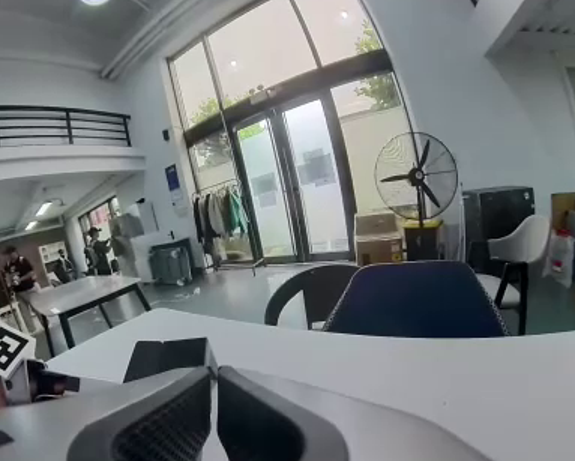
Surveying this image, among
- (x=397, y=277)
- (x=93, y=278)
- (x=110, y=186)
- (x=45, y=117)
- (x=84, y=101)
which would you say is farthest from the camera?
(x=110, y=186)

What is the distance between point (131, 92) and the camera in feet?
12.25

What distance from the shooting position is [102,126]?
10.922 ft

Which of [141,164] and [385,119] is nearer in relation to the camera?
[385,119]

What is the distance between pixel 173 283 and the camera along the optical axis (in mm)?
3496

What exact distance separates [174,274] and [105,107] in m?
3.79

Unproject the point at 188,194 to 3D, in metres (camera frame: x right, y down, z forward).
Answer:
(-1.699, -0.672, 3.705)

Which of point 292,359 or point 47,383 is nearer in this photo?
point 47,383

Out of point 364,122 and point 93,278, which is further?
point 364,122

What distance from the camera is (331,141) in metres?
3.17

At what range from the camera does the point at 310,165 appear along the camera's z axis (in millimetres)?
3341

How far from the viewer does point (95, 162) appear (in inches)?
116.84

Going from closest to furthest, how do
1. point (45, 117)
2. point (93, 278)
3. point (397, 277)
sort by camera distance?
point (397, 277)
point (93, 278)
point (45, 117)

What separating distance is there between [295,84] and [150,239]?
3728mm

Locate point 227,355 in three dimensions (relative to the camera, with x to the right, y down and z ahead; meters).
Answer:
(-0.107, 0.244, 0.390)

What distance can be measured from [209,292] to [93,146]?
10.744 ft

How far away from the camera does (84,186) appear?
375.2 cm

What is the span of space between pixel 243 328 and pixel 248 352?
0.303 feet

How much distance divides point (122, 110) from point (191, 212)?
2.93 m

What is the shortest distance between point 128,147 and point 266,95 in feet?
9.04

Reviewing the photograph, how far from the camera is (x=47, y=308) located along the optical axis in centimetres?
76.2

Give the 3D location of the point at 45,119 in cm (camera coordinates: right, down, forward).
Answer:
(-380.2, -209.4, 223.5)

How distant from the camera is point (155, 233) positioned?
13.111 feet
